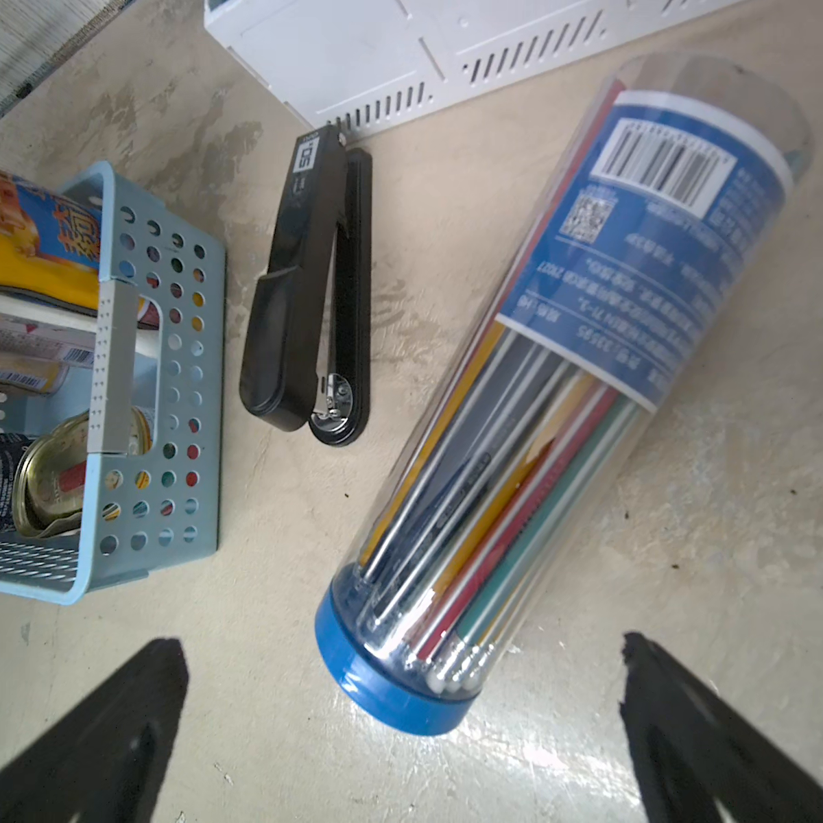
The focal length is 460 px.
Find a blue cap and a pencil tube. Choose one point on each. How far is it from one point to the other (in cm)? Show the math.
Blue cap: pixel (415, 712), depth ≈ 15.1 cm
Pencil tube: pixel (684, 161), depth ≈ 12.4 cm
Gap in the image plane ≈ 17.0 cm
Depth gap = 15.1 - 12.4 = 2.7 cm
Straight-line distance = sqrt(gap in the image plane^2 + depth gap^2) = sqrt(17.0^2 + 2.7^2) = 17.2 cm
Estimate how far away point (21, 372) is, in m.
0.37
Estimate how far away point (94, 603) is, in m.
0.35
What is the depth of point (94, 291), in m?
0.24
